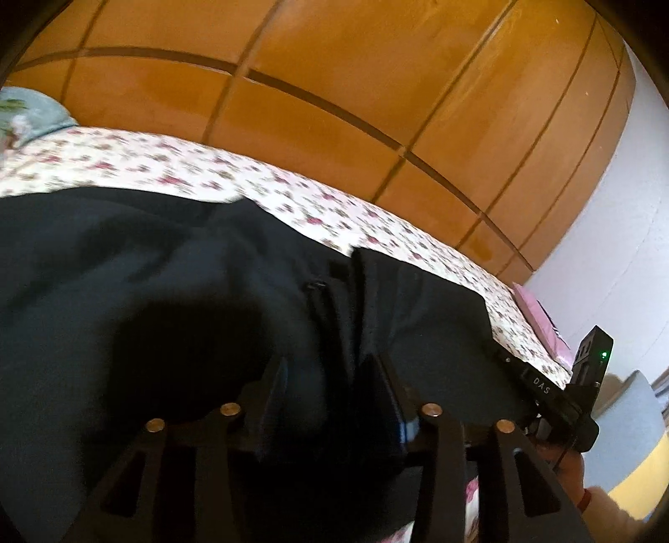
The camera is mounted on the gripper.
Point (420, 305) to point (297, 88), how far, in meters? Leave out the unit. 0.429
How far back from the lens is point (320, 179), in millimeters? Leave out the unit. 504
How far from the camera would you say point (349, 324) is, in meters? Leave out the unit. 0.154
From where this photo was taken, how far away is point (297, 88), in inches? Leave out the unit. 14.1
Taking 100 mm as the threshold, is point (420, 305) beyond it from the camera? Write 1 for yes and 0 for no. 1
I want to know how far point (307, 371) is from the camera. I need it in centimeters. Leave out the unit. 13.2
